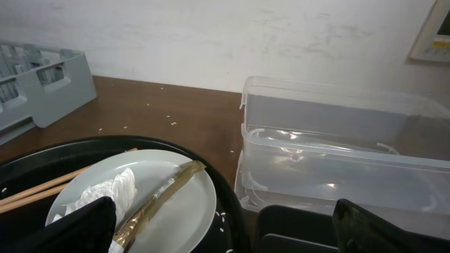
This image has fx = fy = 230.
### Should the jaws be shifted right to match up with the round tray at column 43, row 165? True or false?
False.

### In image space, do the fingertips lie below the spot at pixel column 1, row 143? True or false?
True.

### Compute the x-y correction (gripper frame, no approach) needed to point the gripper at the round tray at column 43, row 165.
269 millimeters left, 123 millimeters down.

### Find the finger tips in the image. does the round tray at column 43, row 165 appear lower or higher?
Higher.

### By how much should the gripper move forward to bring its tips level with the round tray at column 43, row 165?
208 millimeters.

